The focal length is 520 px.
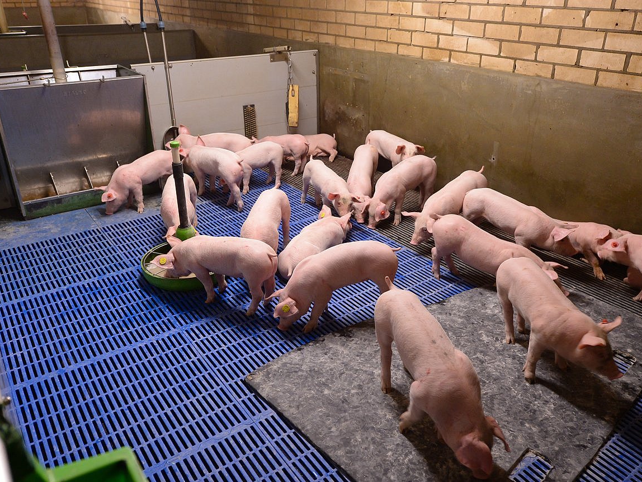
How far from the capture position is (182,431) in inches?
112

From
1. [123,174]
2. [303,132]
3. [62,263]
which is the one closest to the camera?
[62,263]

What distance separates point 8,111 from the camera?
16.7 ft

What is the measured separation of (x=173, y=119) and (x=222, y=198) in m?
1.03

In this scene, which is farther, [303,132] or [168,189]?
[303,132]

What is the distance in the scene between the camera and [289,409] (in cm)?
295

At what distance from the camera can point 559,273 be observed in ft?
14.5

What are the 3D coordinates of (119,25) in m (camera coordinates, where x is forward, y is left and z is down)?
(9.62, 3.75, -4.01)

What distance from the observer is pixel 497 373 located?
322cm

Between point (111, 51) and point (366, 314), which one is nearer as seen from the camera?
point (366, 314)

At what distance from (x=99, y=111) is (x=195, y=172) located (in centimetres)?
121

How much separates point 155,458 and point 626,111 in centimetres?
415

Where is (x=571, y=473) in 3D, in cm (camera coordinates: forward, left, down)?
(257, -122, 114)

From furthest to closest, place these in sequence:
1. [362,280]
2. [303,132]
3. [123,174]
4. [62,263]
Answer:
[303,132] → [123,174] → [62,263] → [362,280]

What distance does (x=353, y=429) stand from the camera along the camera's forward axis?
9.23 feet

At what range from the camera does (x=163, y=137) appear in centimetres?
619

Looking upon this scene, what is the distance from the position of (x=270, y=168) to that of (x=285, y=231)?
1.81 metres

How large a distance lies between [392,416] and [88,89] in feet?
15.2

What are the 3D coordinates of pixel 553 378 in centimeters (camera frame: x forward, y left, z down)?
(318, -141, 83)

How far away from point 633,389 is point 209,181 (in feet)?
15.7

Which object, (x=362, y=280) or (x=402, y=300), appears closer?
(x=402, y=300)

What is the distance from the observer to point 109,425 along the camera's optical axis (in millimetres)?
2864

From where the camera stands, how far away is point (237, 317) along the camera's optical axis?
3.84 m
